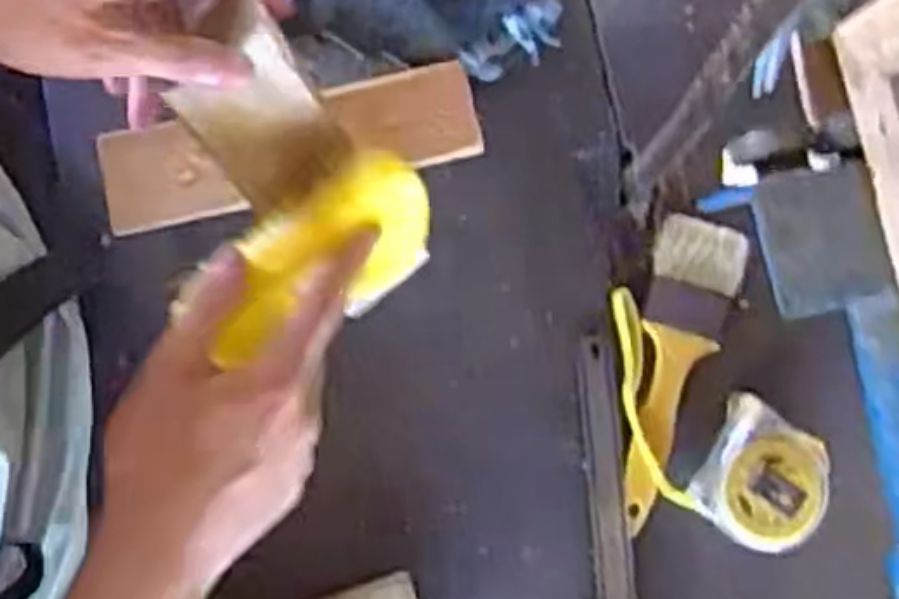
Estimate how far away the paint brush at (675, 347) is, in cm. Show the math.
Edges: (721, 224), (628, 531)
Actual size parallel to the image plane ≈ 18.1 cm
Apparent size = √((721 - 628)² + (531 - 224)²) = 321 px
Focal length ≈ 1120 px
Depth = focal length × actual size / apparent size = 1120 × 18.1 / 321 = 63.2 cm
